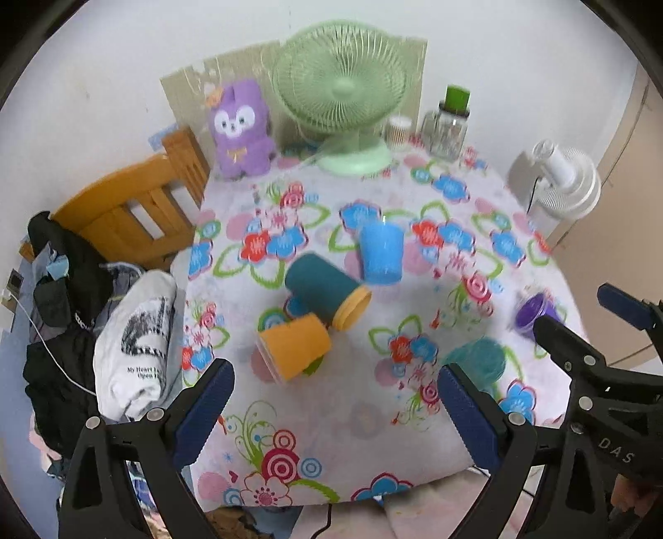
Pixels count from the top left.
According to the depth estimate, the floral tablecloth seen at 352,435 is eleven inches from the camera.
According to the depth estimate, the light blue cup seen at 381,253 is thirteen inches from the camera.
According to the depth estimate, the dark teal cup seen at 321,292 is thirteen inches from the camera.
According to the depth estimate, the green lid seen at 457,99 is fifteen inches from the camera.
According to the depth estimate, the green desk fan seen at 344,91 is twelve inches from the camera.
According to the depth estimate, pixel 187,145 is seventeen inches from the camera.
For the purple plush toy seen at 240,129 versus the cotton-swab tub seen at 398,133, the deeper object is the cotton-swab tub.
